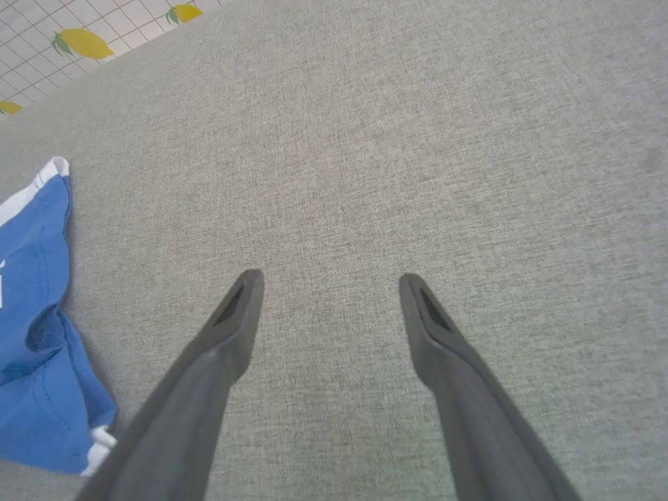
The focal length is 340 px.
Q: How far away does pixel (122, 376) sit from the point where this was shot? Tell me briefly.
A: Measured from the camera, pixel (122, 376) is 15.6 centimeters away.
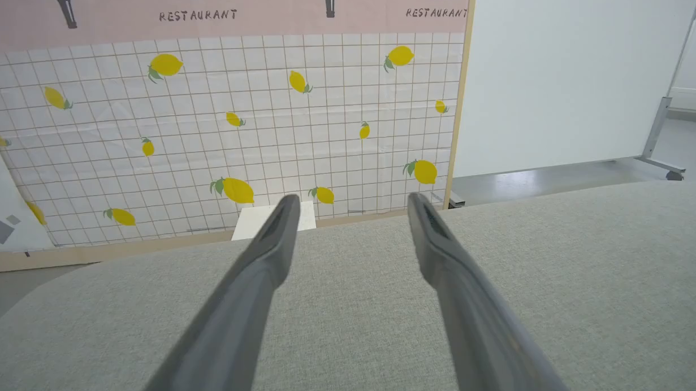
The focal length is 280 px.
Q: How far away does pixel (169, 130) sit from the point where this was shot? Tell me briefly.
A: Measured from the camera, pixel (169, 130) is 69.3 centimeters away.
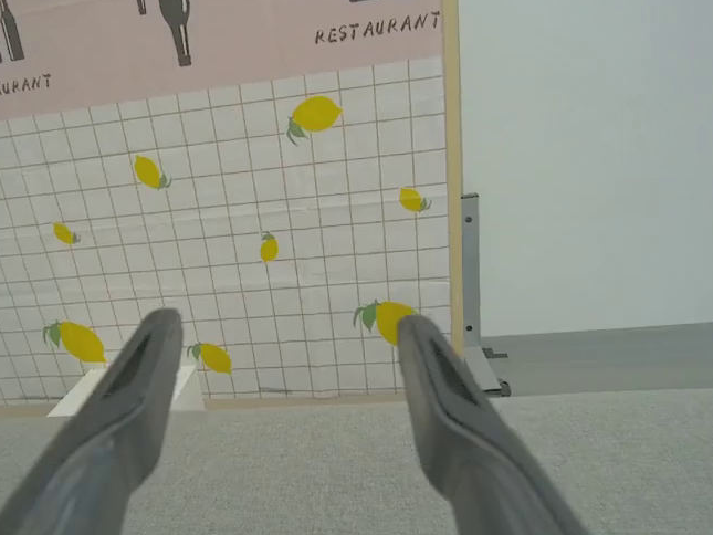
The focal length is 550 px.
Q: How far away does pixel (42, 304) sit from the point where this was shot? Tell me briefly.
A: Measured from the camera, pixel (42, 304) is 92.4 centimeters away.
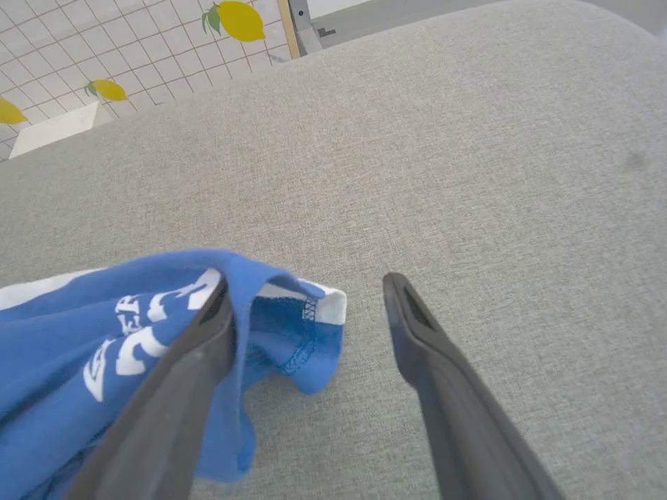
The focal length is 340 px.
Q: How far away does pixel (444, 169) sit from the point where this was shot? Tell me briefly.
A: Measured from the camera, pixel (444, 169) is 21.8 centimeters away.
